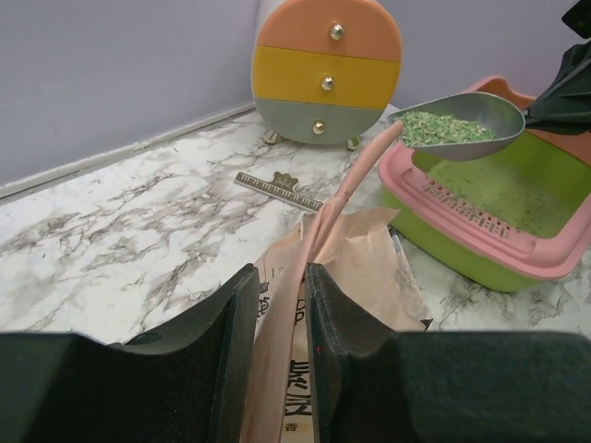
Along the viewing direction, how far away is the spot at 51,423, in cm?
roughly 3 centimeters
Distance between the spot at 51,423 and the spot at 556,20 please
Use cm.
roughly 80 centimeters
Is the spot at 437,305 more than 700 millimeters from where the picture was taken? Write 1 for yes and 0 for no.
0
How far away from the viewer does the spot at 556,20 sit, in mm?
roughly 591 millimeters
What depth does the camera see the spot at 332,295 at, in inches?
roughly 4 inches
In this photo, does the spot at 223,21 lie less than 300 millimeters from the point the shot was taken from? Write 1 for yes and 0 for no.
0
